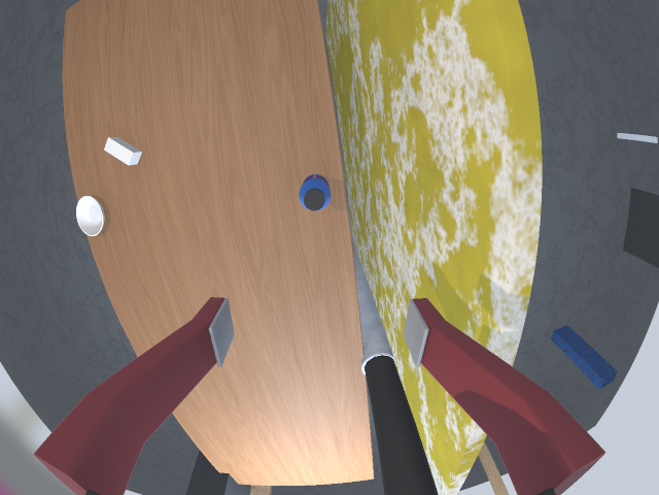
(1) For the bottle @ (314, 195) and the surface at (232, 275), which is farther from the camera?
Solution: The surface at (232, 275), it's more distant.
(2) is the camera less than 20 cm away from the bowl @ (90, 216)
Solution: No
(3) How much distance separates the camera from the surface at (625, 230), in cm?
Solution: Estimated at 150.9 cm.
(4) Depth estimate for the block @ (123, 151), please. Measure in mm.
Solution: I'd estimate 449 mm.
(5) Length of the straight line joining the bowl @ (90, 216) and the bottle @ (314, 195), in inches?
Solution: It's about 22.3 in.
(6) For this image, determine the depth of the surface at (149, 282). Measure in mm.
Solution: The depth is 581 mm.
